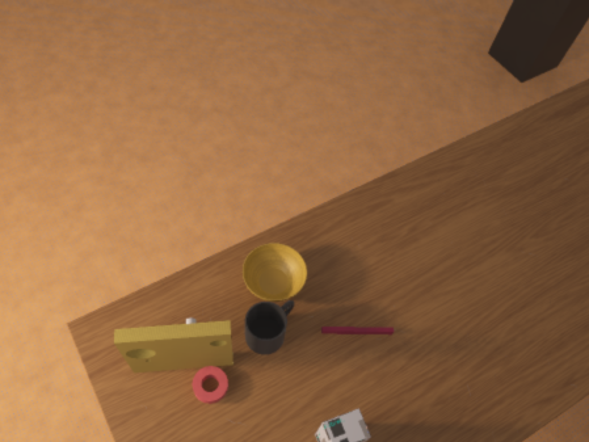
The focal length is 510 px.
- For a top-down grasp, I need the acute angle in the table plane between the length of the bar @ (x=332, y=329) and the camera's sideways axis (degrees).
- 2 degrees
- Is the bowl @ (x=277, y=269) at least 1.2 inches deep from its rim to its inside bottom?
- Yes
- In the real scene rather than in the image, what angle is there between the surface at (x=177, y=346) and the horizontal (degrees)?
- 90 degrees
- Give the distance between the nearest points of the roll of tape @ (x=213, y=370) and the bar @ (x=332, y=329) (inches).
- 7.9 inches
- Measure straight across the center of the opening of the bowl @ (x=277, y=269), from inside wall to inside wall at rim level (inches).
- 4.9 inches
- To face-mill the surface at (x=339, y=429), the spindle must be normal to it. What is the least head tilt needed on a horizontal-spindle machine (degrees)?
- 90 degrees
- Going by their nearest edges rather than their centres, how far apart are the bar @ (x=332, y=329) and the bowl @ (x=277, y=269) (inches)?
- 3.1 inches
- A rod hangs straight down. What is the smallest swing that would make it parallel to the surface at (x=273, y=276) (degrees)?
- 89 degrees
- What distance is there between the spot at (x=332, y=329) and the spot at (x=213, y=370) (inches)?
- 9.4 inches
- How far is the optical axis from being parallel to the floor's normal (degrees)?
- 33 degrees
